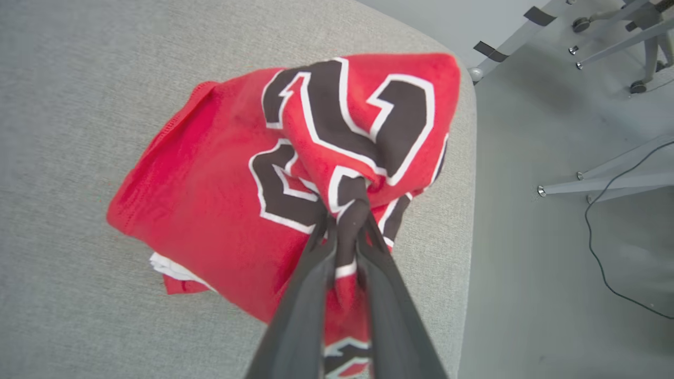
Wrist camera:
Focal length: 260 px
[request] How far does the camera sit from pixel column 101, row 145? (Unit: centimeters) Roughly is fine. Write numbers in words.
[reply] twenty centimetres
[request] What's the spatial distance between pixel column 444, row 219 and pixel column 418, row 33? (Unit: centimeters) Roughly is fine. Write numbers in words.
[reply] twenty-eight centimetres
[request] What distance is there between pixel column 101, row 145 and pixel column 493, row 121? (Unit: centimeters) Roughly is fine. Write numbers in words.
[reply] one hundred nineteen centimetres
